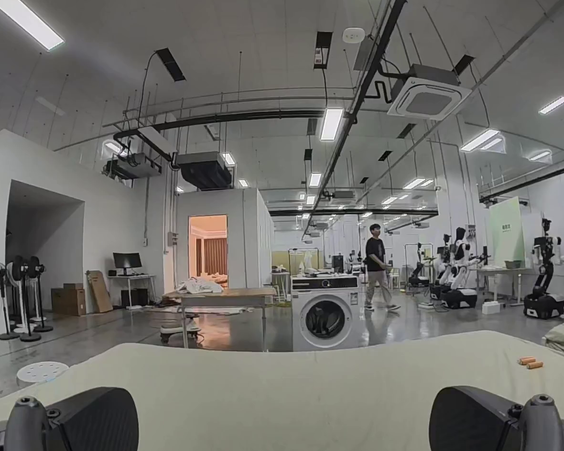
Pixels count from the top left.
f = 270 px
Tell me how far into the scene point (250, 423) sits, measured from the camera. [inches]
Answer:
It's about 21.9 inches away.
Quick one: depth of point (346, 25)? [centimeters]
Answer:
The depth is 423.6 centimeters.
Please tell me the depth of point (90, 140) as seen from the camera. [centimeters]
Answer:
I'd estimate 688.1 centimeters.
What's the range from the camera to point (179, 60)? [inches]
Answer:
Roughly 198.5 inches from the viewpoint.
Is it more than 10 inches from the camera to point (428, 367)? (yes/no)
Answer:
yes
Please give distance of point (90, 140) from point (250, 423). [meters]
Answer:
Looks like 9.219 meters.
